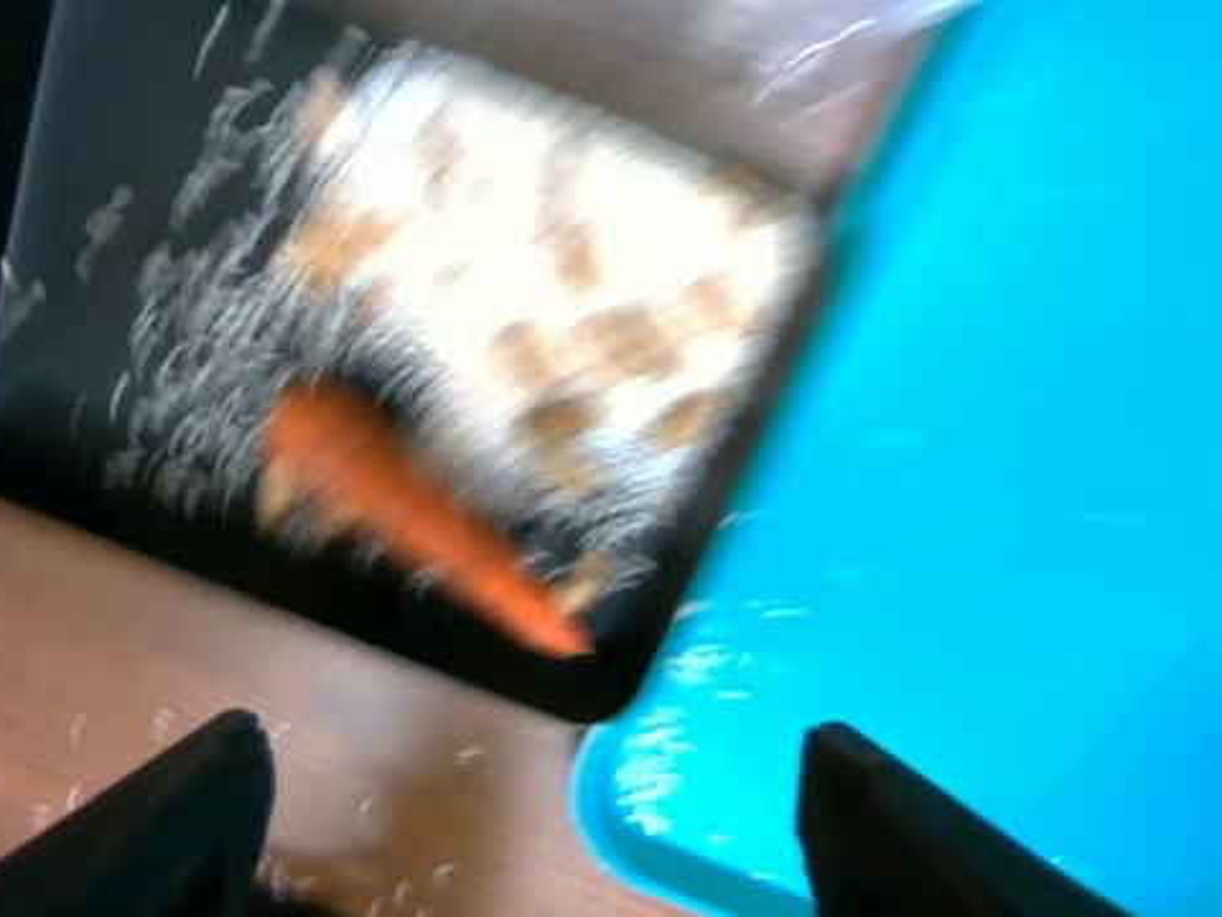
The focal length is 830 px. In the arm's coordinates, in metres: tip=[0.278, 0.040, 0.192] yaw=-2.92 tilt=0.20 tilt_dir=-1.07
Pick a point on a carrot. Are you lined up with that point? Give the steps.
Carrot: at (327, 441)
Going straight down, the gripper lands at: (568, 413)
Offset right in the picture ≈ -0.085 m
Offset up in the picture ≈ -0.013 m
Picture right, in the arm's axes = (cos(yaw), sin(yaw)) = (cos(-2.92), sin(-2.92)) = (-0.976, -0.220)
Picture up, in the arm's axes = (-sin(yaw), cos(yaw)) = (0.220, -0.976)
Move = offset right * picture right + offset up * picture up = -0.085 * (-0.976, -0.220) + (-0.013) * (0.220, -0.976) = (0.080, 0.031) m
Target = tip + move = (0.278, 0.040) + (0.080, 0.031) = (0.358, 0.071) m
Length of the move = sqrt(0.080^2 + 0.031^2) = 0.086 m
Lined up (within 0.02 m)? 0.086 >= 0.02, so no
